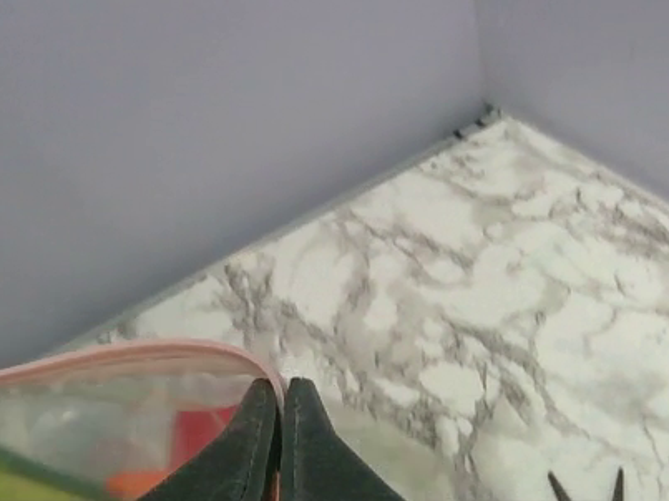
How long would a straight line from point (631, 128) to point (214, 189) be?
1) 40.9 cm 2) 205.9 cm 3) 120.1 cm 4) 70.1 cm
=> 1)
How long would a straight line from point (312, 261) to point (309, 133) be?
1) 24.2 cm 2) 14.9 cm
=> 2)
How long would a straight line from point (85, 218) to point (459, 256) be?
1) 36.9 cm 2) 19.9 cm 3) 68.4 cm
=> 1)
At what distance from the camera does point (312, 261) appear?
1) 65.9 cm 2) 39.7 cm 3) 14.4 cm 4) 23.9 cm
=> 1)
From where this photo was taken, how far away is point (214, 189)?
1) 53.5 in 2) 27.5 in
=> 2)
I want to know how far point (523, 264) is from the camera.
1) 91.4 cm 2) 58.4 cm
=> 2)
